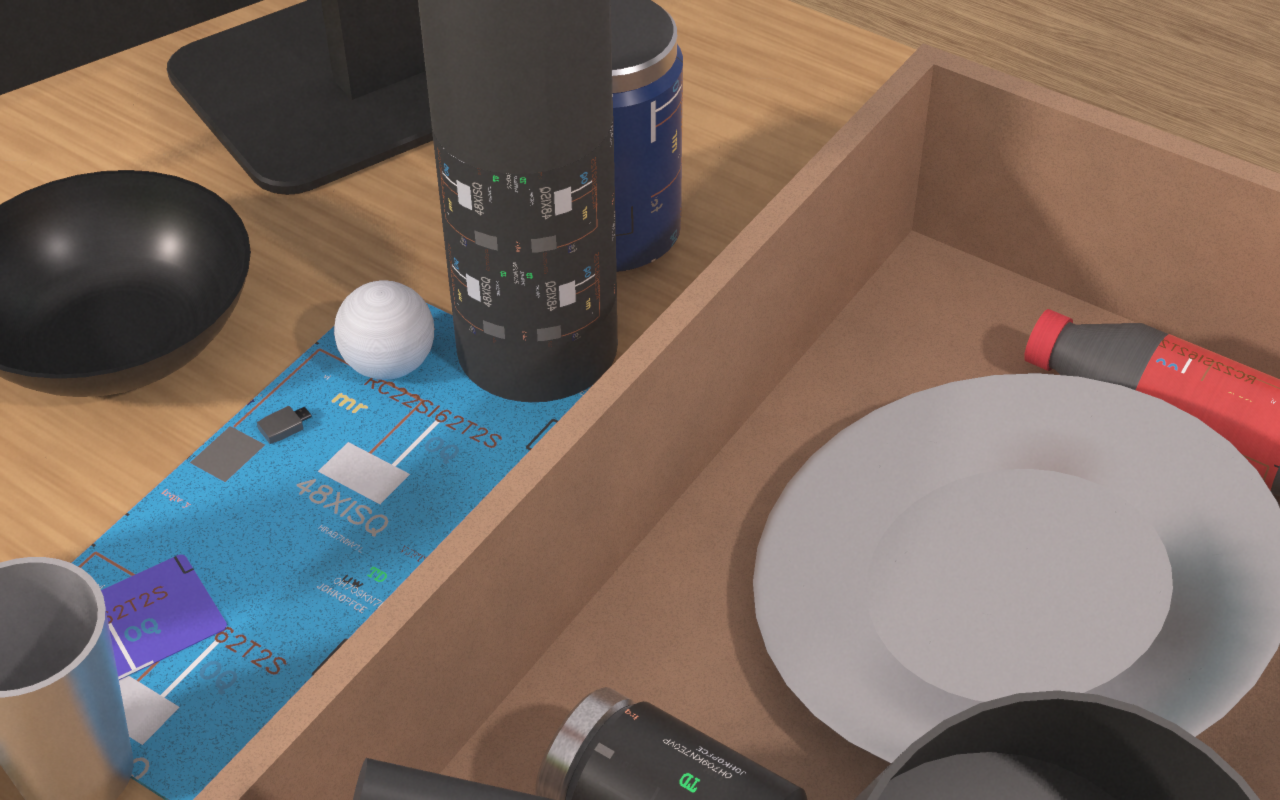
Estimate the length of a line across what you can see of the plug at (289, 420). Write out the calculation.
Physical size ≈ 2.7 cm
Endpoints: (262, 434), (308, 411)
Size in the image = √((308 − 262)² + (434 − 411)²) = 51 px
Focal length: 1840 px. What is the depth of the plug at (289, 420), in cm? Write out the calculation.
Distance = focal length × physical size / size in the image = 1840 × 2.7 / 51 = 97.4 cm
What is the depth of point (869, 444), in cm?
91.7
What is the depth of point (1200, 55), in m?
2.580
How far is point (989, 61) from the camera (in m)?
2.574
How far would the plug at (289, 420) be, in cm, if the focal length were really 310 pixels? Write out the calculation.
Distance = focal length × physical size / size in the image = 310 × 2.7 / 51 = 16.4 cm
